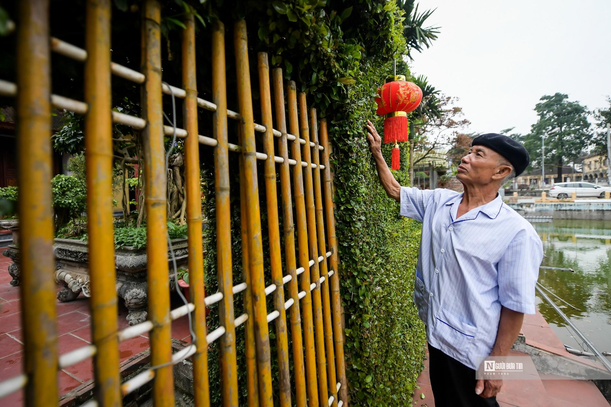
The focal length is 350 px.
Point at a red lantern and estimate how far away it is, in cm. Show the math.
Pixel: (396, 110)
Edge pixels: (393, 169), (400, 75)
Apparent size = sqrt((400 - 393)^2 + (169 - 75)^2) = 94 px
Actual size ≈ 63.4 cm
Distance from the camera = focal length * actual size / apparent size = 350 * 63.4 / 94 = 236.1 cm
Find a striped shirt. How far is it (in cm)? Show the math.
Pixel: (470, 269)
Edge pixels: (461, 193), (476, 368)
Apparent size = sqrt((476 - 461)^2 + (368 - 193)^2) = 176 px
Actual size ≈ 61.4 cm
Distance from the camera = focal length * actual size / apparent size = 350 * 61.4 / 176 = 122.1 cm
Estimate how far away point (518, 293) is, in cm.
111.5
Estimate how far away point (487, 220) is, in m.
1.22
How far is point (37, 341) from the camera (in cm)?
58.8
